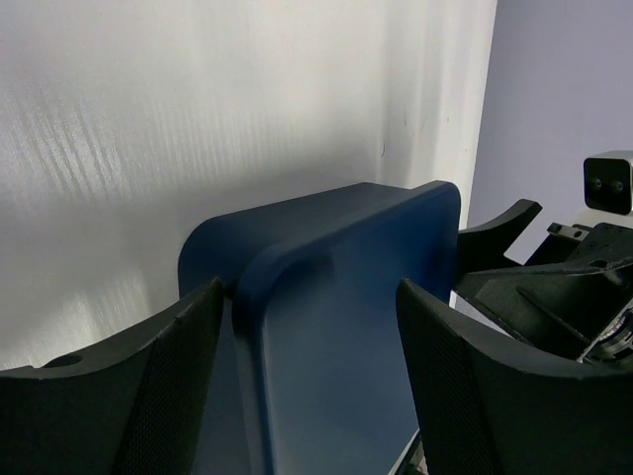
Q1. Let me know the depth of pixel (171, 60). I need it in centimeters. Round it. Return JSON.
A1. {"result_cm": 14}

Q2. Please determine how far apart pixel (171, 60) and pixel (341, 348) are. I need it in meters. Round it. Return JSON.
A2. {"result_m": 0.14}

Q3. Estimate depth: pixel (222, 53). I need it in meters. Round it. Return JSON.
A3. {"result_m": 0.16}

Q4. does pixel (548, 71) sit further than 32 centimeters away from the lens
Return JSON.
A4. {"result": true}

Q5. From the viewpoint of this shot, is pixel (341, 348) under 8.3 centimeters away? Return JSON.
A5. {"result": false}

